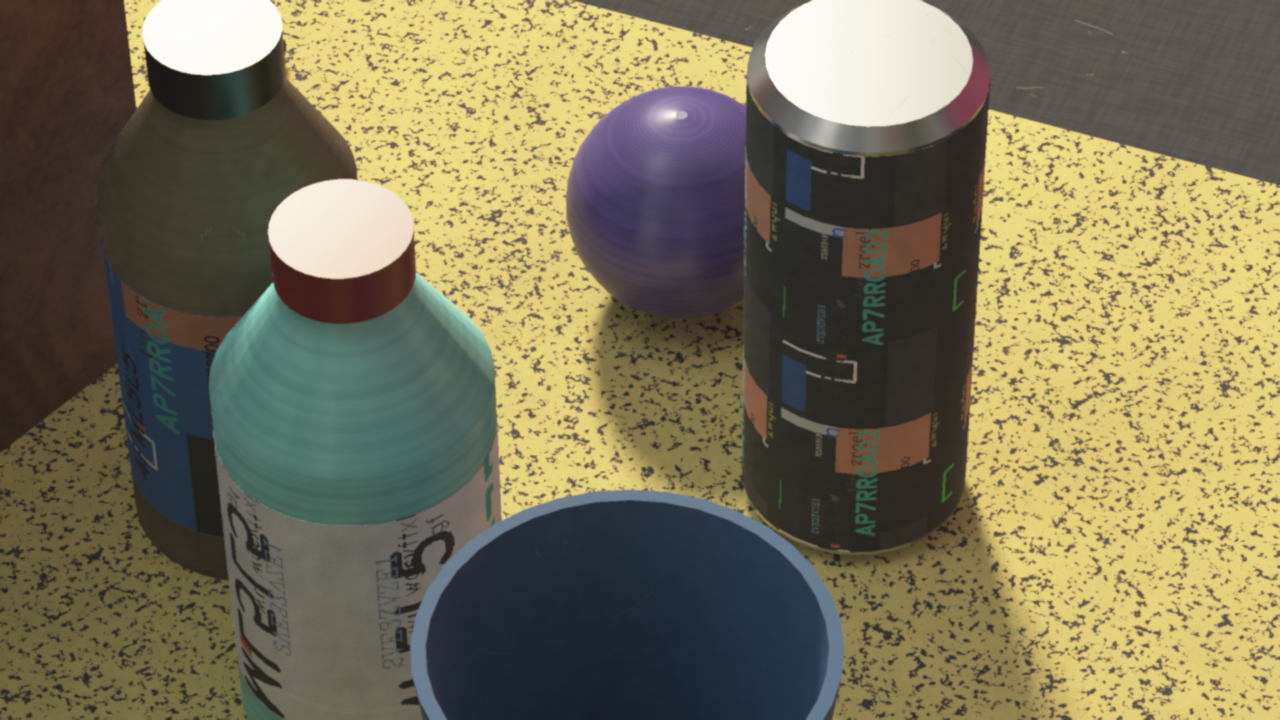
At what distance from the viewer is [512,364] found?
110.1 centimetres

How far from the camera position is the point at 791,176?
0.974m

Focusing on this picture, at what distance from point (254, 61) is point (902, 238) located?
146 mm

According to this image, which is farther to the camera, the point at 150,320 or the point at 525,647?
the point at 150,320

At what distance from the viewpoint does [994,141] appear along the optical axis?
3.800 feet

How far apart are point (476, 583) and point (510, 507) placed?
0.159 m

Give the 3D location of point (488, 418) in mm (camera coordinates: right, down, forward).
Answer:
(-32, 12, 956)

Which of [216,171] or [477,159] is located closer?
[216,171]

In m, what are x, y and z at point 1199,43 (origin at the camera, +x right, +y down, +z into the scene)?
(0.287, -0.163, 2.313)

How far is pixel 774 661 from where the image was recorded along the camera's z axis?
3.021 ft

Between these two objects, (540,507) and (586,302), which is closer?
(540,507)

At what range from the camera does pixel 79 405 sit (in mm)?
1092

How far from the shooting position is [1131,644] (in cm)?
103.5

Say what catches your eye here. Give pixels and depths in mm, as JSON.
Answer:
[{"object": "can", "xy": [861, 270], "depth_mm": 986}]

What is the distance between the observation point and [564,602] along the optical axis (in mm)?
928

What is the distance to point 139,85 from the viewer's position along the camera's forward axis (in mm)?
1176

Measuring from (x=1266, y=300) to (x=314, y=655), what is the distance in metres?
0.276

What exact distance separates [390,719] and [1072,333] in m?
0.216
